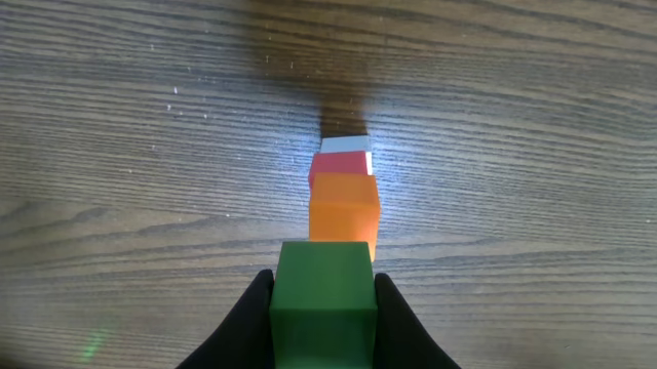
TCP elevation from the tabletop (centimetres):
11
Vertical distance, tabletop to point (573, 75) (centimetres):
0
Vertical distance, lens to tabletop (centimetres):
18
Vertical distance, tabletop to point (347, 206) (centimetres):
8
